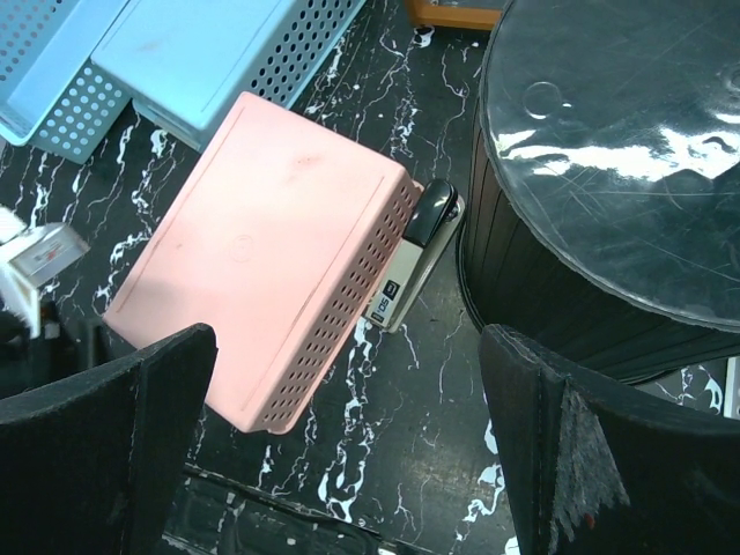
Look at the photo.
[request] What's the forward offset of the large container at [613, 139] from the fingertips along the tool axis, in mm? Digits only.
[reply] 62
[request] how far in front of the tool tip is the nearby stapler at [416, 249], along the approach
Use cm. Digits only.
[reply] 20.0
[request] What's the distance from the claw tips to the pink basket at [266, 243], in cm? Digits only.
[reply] 27.6
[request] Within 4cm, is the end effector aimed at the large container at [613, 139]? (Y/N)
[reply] N.
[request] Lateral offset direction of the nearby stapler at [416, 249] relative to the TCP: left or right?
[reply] right
